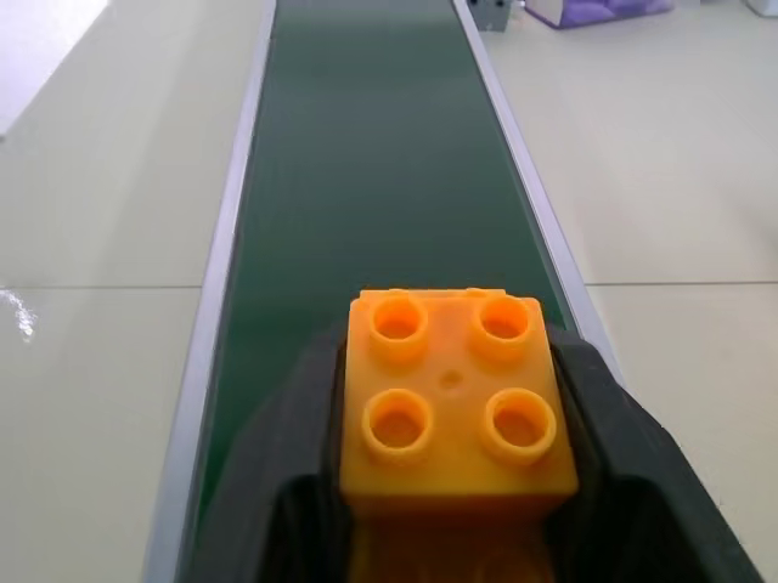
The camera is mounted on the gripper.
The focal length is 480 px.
Q1. What's the grasp width for the block @ (455, 430) (centimeters)?
A1. roughly 3.1 centimeters

Q2. Camera-to-block @ (455, 430) range (centimeters)?
A2. roughly 6.6 centimeters

